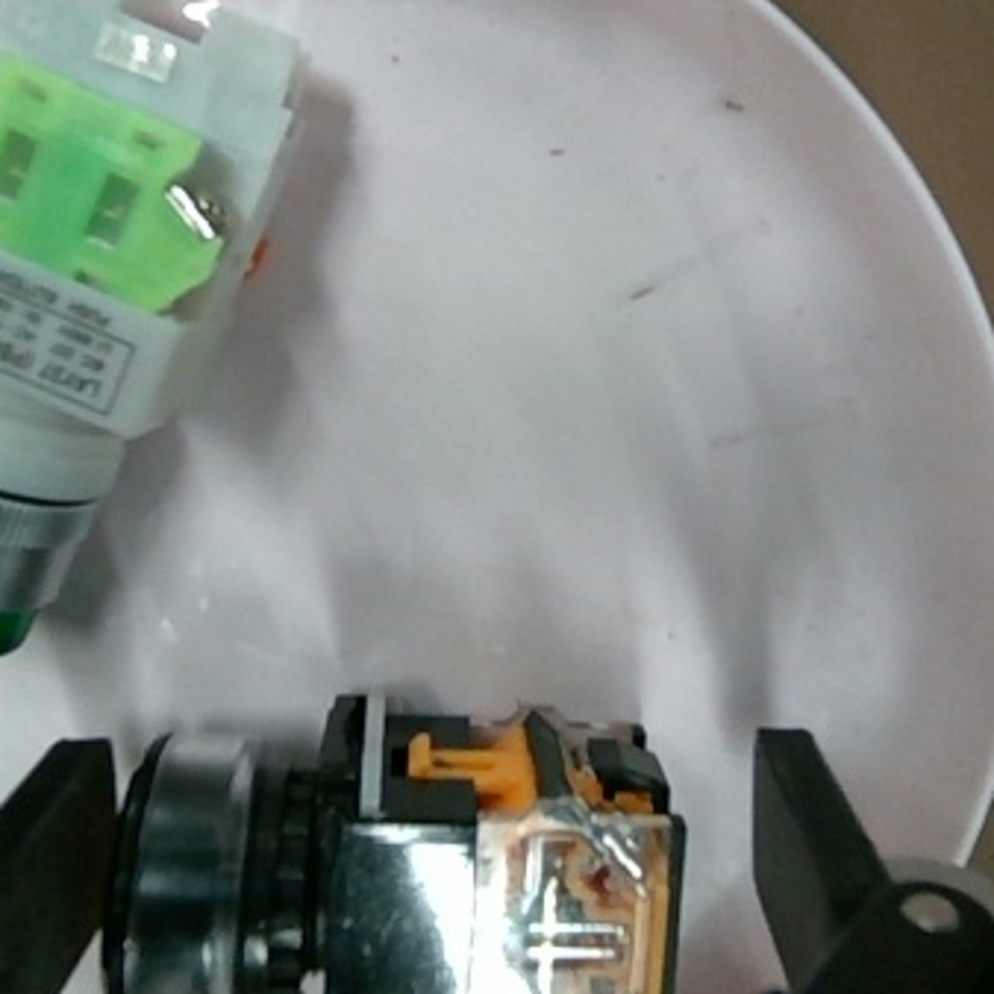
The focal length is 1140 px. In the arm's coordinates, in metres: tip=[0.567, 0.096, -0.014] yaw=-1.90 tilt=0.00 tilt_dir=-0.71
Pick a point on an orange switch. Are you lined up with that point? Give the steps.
Orange switch: at (419, 883)
Spot straight below the gripper: (440, 764)
Error right in the image ≈ 0.000 m
Error up in the image ≈ 0.001 m
Image right, in the arm's axes = (cos(yaw), sin(yaw)) = (cos(-1.90), sin(-1.90)) = (-0.323, -0.946)
Image up, in the arm's axes = (-sin(yaw), cos(yaw)) = (0.946, -0.323)
Move = error right * image right + error up * image up = 0.000 * (-0.323, -0.946) + 0.001 * (0.946, -0.323) = (0.001, 0.000) m
Target = tip + move = (0.567, 0.096) + (0.001, 0.000) = (0.568, 0.096) m
Distance to move = sqrt(0.001^2 + 0.000^2) = 0.001 m
Lined up (within 0.02 m)? 0.001 < 0.02, so yes
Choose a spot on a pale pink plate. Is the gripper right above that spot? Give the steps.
Pale pink plate: at (680, 292)
Spot straight below the gripper: (440, 764)
Error right in the image ≈ 0.035 m
Error up in the image ≈ 0.068 m
Image right, in the arm's axes = (cos(yaw), sin(yaw)) = (cos(-1.90), sin(-1.90)) = (-0.323, -0.946)
Image up, in the arm's axes = (-sin(yaw), cos(yaw)) = (0.946, -0.323)
Move = error right * image right + error up * image up = 0.035 * (-0.323, -0.946) + 0.068 * (0.946, -0.323) = (0.053, -0.055) m
Target = tip + move = (0.567, 0.096) + (0.053, -0.055) = (0.620, 0.041) m
Distance to move = sqrt(0.053^2 + (-0.055)^2) = 0.076 m
Lined up (within 0.02 m)? 0.076 >= 0.02, so no
